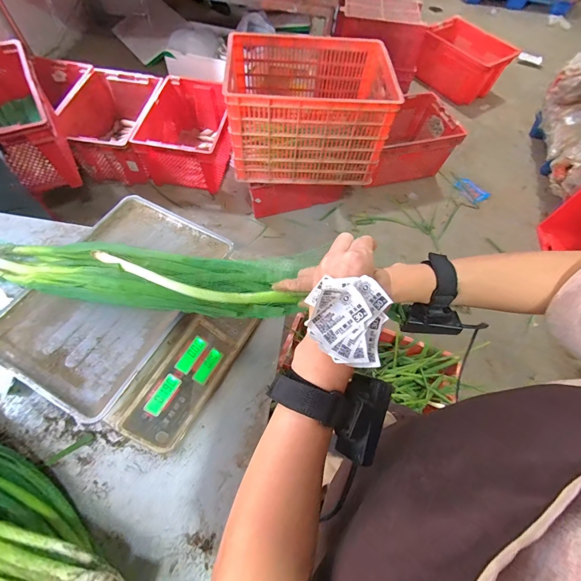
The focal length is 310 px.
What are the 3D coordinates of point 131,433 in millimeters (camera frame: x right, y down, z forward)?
(-228, 205, 438)

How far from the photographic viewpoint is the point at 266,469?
0.226 m

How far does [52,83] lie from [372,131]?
207.7 cm

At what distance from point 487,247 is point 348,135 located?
1145mm

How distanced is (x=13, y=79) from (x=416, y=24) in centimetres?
240.4

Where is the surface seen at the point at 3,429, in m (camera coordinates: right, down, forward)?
(-0.461, 0.224, 0.490)

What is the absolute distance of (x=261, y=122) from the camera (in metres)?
1.232

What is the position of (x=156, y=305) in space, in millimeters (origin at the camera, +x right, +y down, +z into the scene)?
(-188, 21, 429)

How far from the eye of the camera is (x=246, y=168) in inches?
56.07

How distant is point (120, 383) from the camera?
0.434m

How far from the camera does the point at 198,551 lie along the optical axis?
436 mm

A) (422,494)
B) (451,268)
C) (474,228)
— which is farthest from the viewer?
(474,228)

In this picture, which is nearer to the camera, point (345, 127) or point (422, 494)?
point (422, 494)

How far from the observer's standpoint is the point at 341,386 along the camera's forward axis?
242mm

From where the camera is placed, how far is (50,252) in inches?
19.24

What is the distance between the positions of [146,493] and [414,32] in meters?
2.859

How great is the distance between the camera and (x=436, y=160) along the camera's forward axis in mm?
1918

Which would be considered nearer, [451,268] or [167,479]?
[451,268]

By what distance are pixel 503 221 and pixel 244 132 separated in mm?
1701

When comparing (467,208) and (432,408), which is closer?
(432,408)

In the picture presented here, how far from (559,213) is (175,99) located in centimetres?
246.7

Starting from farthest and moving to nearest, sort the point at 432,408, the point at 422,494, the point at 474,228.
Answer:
the point at 474,228, the point at 432,408, the point at 422,494

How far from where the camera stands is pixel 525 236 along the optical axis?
1854 millimetres
